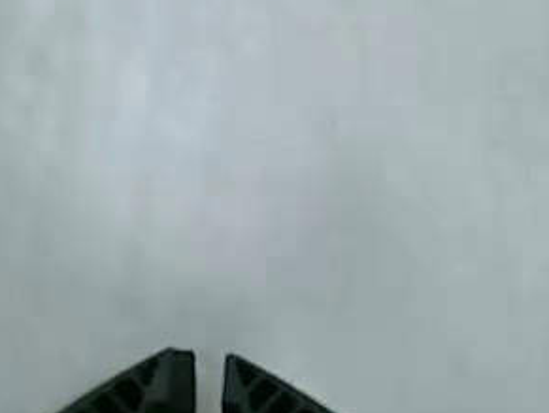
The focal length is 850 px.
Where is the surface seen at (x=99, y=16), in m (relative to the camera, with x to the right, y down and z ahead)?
(-0.029, -0.031, 0.141)

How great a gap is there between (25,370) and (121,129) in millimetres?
43

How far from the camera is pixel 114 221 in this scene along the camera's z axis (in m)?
0.14

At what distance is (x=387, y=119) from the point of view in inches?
5.32

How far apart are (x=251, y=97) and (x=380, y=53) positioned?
2.1cm

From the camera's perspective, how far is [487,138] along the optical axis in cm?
13.3

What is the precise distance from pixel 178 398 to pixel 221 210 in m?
0.03

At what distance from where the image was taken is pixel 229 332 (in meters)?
0.14

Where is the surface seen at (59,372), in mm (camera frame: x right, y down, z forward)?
(-35, 27, 137)

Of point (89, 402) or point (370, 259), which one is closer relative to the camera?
point (89, 402)

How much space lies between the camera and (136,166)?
0.14 m

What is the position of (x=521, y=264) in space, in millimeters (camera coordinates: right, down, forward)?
(38, 9, 131)

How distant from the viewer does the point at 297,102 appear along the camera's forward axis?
0.14 metres

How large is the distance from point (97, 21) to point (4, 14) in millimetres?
16

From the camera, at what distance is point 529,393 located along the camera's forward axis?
0.13 meters

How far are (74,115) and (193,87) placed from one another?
20 mm

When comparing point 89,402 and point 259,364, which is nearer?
point 89,402

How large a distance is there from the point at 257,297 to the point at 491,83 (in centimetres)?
4.9

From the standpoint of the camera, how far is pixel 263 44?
0.453 ft

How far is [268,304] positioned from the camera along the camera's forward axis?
0.441 feet
